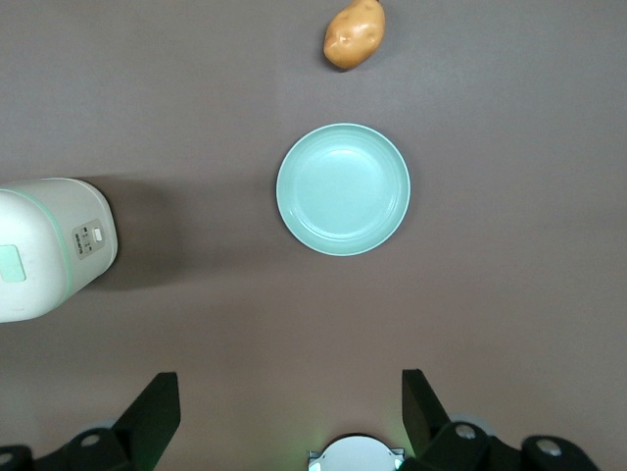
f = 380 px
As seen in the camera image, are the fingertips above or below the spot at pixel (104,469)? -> above
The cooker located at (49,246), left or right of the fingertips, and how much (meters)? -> 0.308 m to the left
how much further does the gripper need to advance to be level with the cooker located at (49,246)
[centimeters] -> 28.7 cm
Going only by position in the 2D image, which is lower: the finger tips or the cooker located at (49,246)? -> the finger tips
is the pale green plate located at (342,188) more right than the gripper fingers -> yes
